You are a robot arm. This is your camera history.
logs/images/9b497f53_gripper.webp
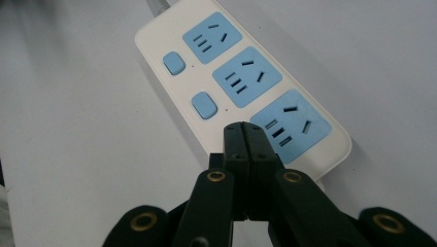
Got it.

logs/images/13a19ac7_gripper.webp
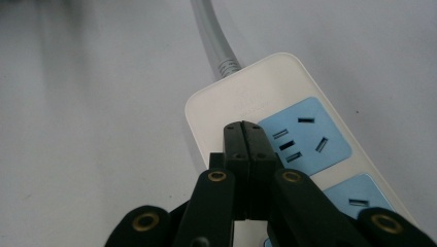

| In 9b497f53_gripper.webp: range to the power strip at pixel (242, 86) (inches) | 5.6 |
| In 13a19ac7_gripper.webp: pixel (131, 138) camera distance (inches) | 6.3 |
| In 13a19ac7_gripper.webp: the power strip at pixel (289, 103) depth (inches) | 4.5 |
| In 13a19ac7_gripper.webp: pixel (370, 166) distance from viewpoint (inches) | 3.9 |
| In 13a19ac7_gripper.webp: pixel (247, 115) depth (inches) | 4.6 |
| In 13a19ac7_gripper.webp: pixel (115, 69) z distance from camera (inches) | 7.2 |
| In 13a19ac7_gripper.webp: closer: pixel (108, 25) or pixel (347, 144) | pixel (347, 144) |
